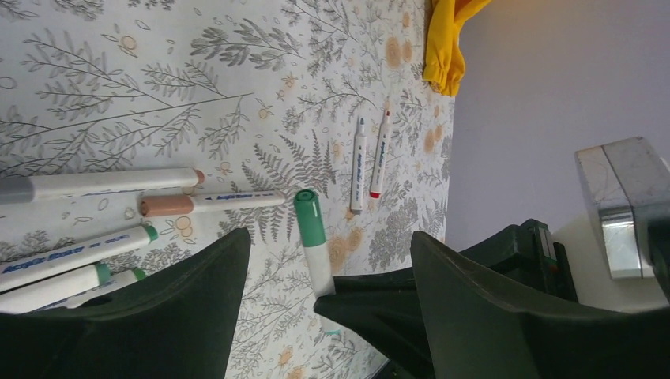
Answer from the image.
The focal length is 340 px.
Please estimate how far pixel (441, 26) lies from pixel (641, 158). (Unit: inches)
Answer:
Around 16.7 in.
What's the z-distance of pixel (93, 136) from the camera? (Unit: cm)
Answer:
Around 18.9 cm.
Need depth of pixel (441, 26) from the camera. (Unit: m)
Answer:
Around 0.479 m.
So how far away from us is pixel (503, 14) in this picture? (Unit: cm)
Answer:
Around 60.5 cm.
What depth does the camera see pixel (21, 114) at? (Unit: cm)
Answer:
Around 16.4 cm.
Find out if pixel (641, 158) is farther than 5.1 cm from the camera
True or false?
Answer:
True.
